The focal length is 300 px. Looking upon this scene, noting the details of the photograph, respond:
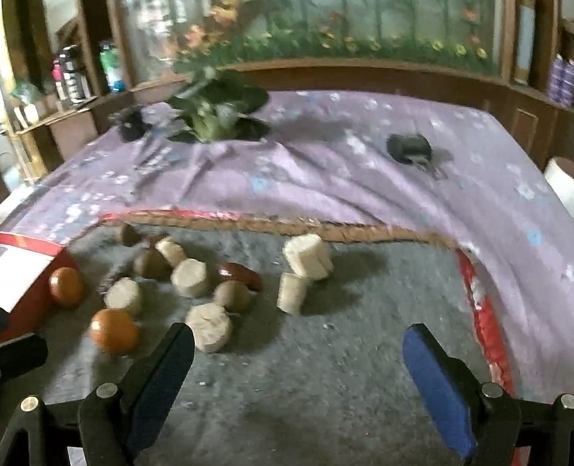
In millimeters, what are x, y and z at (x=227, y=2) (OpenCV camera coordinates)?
(-265, -1009, 1022)

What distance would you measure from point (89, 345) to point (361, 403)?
195 mm

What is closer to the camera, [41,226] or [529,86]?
[41,226]

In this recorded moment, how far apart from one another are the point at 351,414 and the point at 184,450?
0.096 m

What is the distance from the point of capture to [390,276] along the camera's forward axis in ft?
0.693

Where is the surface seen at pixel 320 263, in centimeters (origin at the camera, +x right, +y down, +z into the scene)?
(2.3, 2.1, 20.5)

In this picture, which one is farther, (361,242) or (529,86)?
(529,86)

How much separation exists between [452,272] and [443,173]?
0.176 metres

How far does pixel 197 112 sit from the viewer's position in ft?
1.362

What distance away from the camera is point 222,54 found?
1198mm

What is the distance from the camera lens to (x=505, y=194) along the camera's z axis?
28.0 cm

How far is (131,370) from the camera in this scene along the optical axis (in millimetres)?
76

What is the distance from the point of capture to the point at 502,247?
0.739ft

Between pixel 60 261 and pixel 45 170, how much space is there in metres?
2.152

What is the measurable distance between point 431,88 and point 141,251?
1292 mm

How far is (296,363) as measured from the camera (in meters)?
0.170

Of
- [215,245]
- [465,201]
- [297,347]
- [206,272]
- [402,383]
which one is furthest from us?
[465,201]

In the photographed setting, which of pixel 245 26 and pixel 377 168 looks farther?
pixel 245 26

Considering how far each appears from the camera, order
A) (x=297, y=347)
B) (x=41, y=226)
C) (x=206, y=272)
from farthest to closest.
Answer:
(x=41, y=226) > (x=206, y=272) > (x=297, y=347)

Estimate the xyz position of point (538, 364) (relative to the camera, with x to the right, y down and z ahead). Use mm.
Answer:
(172, 87, 138)

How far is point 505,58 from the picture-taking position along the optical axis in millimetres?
896

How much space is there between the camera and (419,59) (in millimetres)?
1054

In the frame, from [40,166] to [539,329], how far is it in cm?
250.8
